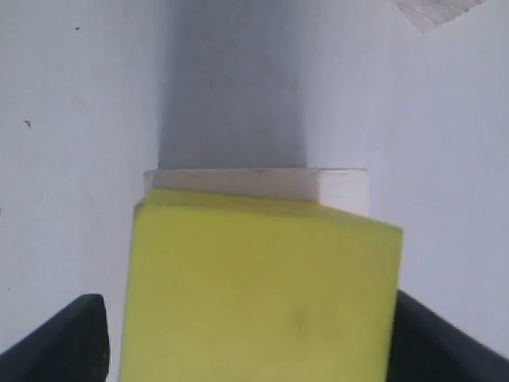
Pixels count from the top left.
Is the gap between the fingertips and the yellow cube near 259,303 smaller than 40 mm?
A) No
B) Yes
B
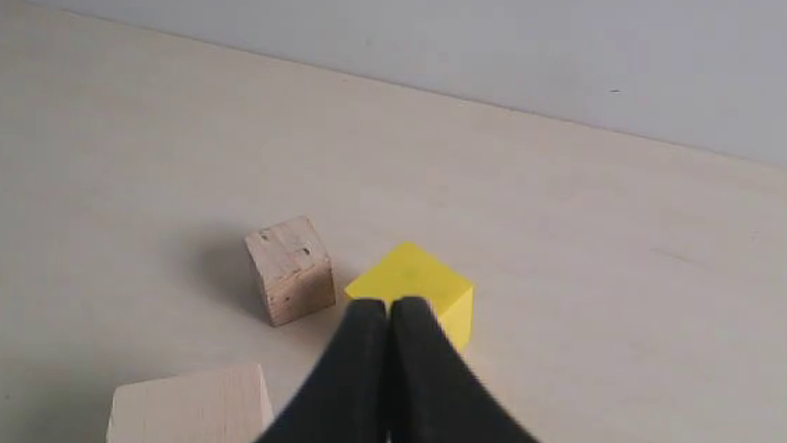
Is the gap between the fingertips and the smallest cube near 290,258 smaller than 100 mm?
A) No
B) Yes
A
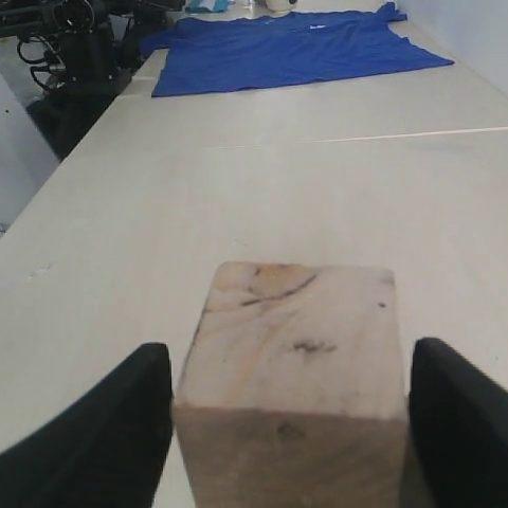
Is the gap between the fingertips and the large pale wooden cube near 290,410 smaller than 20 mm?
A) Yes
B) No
B
